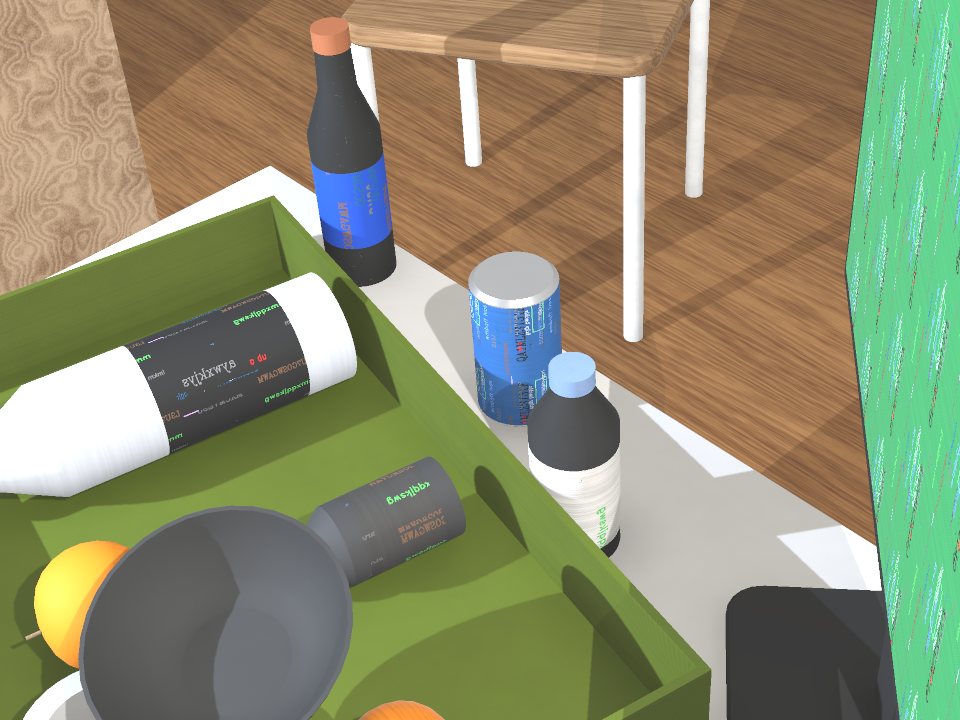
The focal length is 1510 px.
Prompt: What's the range from the camera to pixel [50, 258], in m? No need to be exact.
Response: around 1.68 meters

Prompt: Depth-wise, which is further back, the can seen at [514, 332] or the bowl seen at [218, 622]?
Response: the can

Prompt: distance from camera to the bottle seen at [390, 519], in m? No need to be exact.
Response: around 1.01 meters

Prompt: What depth would a depth sensor at the camera report for pixel [411, 540], in m? No need to be exact.
Response: around 1.02 meters

Prompt: What is the distance between the can seen at [514, 332] and the bottle seen at [390, 519], measured point to point, in m? No need to be exact.
Response: around 0.17 meters

Prompt: Distance between the bowl seen at [218, 622] and pixel [188, 678] please
(Unit: m) No need to be exact.
Response: around 0.04 meters

Prompt: In this image, which is closer: pixel [655, 153] or pixel [188, 678]?
Response: pixel [188, 678]

Prompt: At what distance from the camera does pixel [802, 245] appear, in m? No need to be exact.
Response: around 2.34 meters

